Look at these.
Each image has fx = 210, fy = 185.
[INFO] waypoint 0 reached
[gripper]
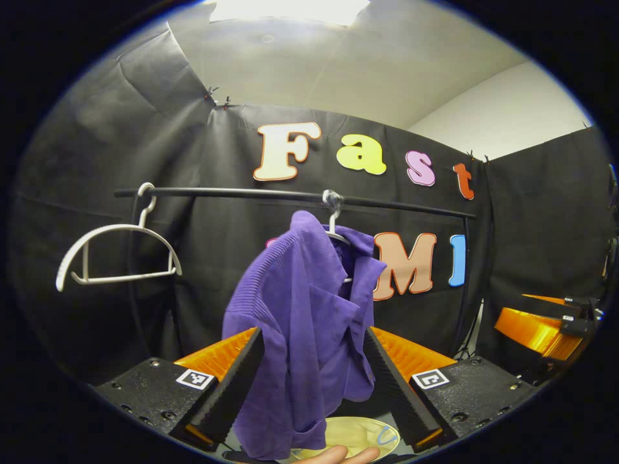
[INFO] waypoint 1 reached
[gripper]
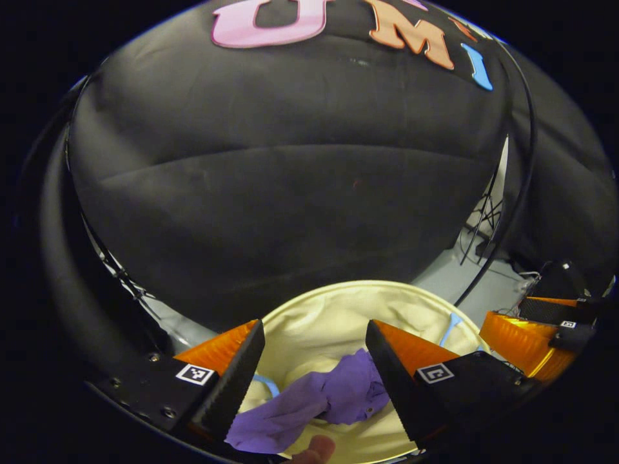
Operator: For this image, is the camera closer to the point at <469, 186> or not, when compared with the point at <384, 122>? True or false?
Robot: false
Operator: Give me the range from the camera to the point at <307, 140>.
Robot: roughly 390 mm
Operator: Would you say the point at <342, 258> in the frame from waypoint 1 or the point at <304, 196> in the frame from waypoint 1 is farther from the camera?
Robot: the point at <342, 258> in the frame from waypoint 1
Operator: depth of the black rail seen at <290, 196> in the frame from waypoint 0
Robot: roughly 353 mm
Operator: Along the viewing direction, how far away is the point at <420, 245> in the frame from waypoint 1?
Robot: roughly 708 mm
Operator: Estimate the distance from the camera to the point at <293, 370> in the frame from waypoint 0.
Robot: roughly 196 mm
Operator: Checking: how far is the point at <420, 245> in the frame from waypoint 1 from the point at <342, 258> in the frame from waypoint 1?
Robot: roughly 339 mm
